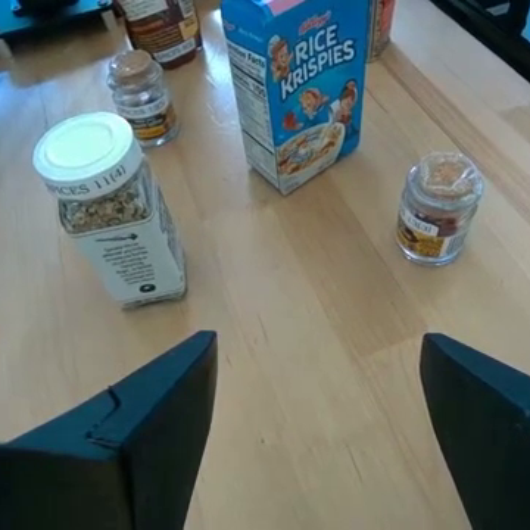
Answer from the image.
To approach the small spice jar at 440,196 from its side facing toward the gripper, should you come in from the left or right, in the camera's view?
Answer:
left
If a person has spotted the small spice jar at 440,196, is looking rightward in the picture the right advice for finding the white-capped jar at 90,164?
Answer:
no
